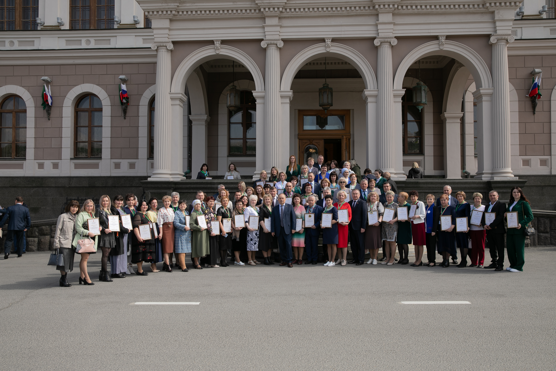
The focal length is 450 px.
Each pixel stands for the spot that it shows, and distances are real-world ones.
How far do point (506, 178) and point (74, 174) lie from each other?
16.1 meters

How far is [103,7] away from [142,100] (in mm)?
4674

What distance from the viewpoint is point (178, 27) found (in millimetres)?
15461

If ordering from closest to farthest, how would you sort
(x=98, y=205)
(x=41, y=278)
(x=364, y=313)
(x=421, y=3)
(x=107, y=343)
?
(x=107, y=343) → (x=364, y=313) → (x=41, y=278) → (x=421, y=3) → (x=98, y=205)

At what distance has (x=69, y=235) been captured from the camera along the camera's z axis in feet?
27.6

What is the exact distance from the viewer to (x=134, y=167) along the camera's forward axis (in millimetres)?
18453

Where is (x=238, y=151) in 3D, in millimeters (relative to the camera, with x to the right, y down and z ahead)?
(-1717, -1461, 19500)

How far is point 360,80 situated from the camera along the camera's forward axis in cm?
1897

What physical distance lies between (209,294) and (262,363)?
10.3 ft

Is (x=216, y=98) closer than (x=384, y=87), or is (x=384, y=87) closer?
(x=384, y=87)

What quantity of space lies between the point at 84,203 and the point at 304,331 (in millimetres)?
5379

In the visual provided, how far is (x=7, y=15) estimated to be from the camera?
19453 mm

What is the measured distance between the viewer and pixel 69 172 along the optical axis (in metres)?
18.5

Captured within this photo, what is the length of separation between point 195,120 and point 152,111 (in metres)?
1.78

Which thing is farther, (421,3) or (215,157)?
(215,157)

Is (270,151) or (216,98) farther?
(216,98)

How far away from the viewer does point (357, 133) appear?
62.7ft

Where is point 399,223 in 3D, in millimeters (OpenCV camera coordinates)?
(2914, 916, 10812)

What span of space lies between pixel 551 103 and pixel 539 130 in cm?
107

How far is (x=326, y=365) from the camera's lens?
4.39m

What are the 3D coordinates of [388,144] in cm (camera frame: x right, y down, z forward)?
(360, -134, 1474)

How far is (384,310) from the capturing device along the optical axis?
6328mm

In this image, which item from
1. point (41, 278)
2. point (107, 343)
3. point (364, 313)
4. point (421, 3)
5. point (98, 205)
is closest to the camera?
point (107, 343)
